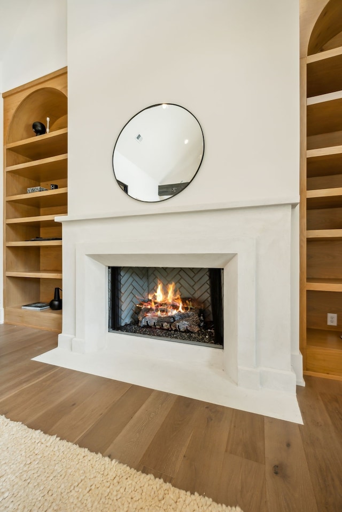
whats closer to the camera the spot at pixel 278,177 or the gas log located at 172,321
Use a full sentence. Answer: The nearer to the camera, of the spot at pixel 278,177 and the gas log located at 172,321, is the spot at pixel 278,177.
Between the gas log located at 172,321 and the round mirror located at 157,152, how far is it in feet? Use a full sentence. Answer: The distance from the round mirror located at 157,152 to the gas log located at 172,321 is 5 feet.
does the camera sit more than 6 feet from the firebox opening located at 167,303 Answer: Yes.
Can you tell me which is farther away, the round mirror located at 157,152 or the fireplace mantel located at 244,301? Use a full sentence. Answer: Comparing the fireplace mantel located at 244,301 and the round mirror located at 157,152, the more distant object is the round mirror.
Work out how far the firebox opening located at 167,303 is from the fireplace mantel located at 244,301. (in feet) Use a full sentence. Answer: The estimated distance from the fireplace mantel located at 244,301 to the firebox opening located at 167,303 is 3 feet.
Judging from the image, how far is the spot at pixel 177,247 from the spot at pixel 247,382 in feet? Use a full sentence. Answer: Measured in 3D, the distance from the spot at pixel 177,247 to the spot at pixel 247,382 is 4 feet.
